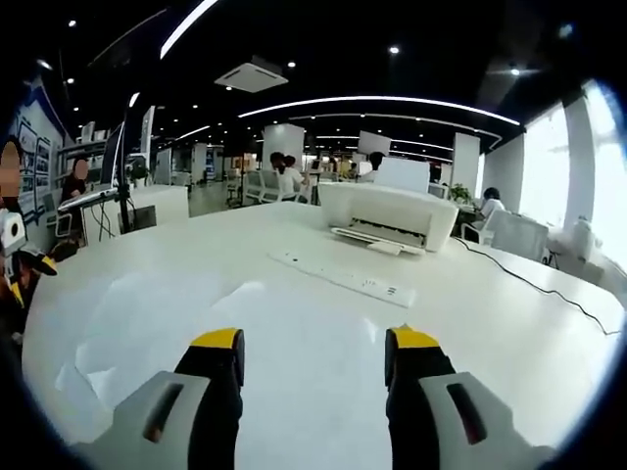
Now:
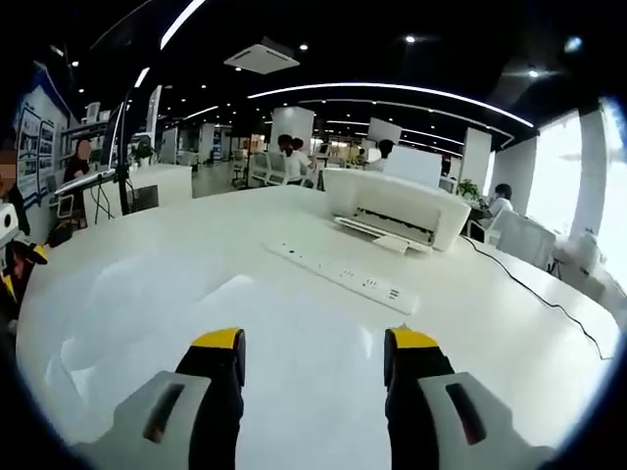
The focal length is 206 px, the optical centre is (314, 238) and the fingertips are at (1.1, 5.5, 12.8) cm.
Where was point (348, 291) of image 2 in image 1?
[348, 290]
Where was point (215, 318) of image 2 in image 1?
[227, 322]
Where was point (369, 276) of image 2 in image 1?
[367, 277]
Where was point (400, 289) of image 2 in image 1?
[396, 286]
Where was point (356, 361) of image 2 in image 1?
[358, 356]
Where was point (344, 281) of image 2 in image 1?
[344, 282]
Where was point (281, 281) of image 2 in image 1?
[287, 285]
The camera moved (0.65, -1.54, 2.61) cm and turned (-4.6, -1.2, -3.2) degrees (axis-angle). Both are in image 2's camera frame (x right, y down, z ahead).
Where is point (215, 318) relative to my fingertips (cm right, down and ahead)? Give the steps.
Same point in image 1: (227, 322)
Lens distortion: too large to triangulate
Estimated depth ≈ 20.7 cm
Right of the camera ≈ -11.5 cm
Down from the camera ≈ 9.4 cm
Offset = (right, down, depth) - fingertips = (-11.5, 9.4, 20.7) - (1.1, 5.5, 12.8) = (-12.6, 3.9, 7.9) cm
Is that point where the fingertips would close? no
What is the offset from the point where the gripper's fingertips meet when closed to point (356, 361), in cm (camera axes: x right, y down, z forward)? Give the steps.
Same point in image 1: (358, 356)
Lens distortion: too large to triangulate
Estimated depth ≈ 18.0 cm
Right of the camera ≈ 4.3 cm
Down from the camera ≈ 12.6 cm
Offset = (right, down, depth) - fingertips = (4.3, 12.6, 18.0) - (1.1, 5.5, 12.8) = (3.2, 7.1, 5.2) cm
Is that point where the fingertips would close? no
